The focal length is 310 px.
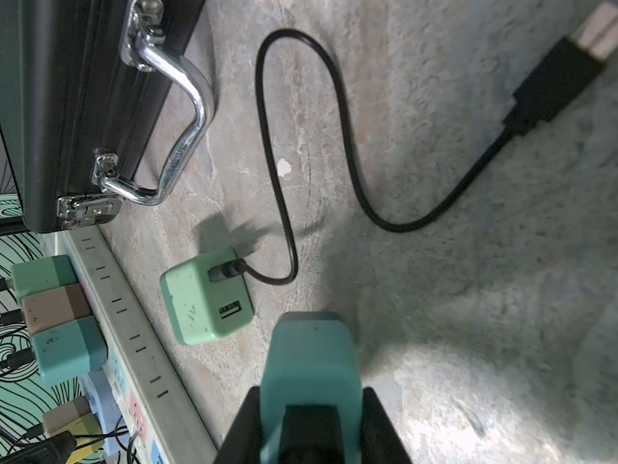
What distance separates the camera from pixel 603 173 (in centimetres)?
7.0

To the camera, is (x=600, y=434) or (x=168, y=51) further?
(x=168, y=51)

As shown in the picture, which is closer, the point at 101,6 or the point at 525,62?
the point at 525,62

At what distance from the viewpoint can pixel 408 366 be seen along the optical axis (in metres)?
0.113

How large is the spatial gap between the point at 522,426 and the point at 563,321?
33mm

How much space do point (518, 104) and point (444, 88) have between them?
0.068 ft

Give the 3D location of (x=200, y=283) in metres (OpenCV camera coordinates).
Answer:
(-0.053, 0.023, 0.154)

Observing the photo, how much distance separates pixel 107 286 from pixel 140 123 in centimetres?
17.0

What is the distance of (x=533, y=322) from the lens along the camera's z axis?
0.085 m

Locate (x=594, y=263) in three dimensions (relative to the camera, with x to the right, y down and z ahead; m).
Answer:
(0.067, 0.007, 0.074)

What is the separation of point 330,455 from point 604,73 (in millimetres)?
96

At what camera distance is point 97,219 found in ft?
0.887

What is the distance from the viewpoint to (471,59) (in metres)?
0.083

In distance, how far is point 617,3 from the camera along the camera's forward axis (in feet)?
0.211

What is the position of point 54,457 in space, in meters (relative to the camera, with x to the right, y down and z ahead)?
(-0.210, 0.173, 0.262)

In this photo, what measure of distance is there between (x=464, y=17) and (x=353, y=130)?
42mm

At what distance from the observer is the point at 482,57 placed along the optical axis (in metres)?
0.081

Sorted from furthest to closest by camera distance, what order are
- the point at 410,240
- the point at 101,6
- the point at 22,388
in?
the point at 22,388 → the point at 101,6 → the point at 410,240

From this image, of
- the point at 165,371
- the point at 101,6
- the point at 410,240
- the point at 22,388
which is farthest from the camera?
the point at 22,388

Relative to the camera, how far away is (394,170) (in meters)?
0.103

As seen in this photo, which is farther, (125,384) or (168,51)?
(125,384)

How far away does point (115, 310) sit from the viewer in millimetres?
281
